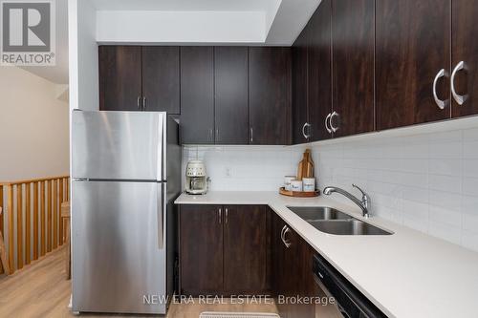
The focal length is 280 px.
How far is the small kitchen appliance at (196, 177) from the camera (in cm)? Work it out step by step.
Endpoints: (196, 159), (196, 194)
True size ~ 34.3 cm
Size in the image = 194 - 159 = 35 px
Distance from the camera = focal length * true size / size in the image = 280 * 34.3 / 35 = 274.4 cm
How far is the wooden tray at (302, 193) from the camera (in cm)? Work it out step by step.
Endpoints: (278, 191), (320, 194)
True size ~ 39.8 cm
Size in the image = sqrt((320 - 278)**2 + (194 - 191)**2) = 42 px
Distance from the camera = focal length * true size / size in the image = 280 * 39.8 / 42 = 265.3 cm
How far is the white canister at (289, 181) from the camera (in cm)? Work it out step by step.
Endpoints: (290, 175), (290, 190)
True size ~ 15.7 cm
Size in the image = 190 - 175 = 15 px
Distance from the camera = focal length * true size / size in the image = 280 * 15.7 / 15 = 293.1 cm
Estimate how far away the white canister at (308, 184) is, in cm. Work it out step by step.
Endpoints: (308, 177), (308, 192)
True size ~ 14.0 cm
Size in the image = 192 - 177 = 15 px
Distance from the camera = focal length * true size / size in the image = 280 * 14.0 / 15 = 261.3 cm
